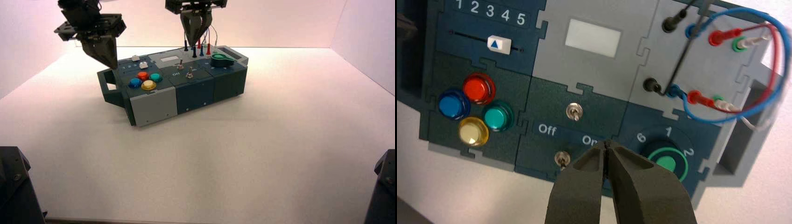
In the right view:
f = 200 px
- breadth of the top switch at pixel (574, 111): 1.7 cm.
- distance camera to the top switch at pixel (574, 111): 20.3 cm.
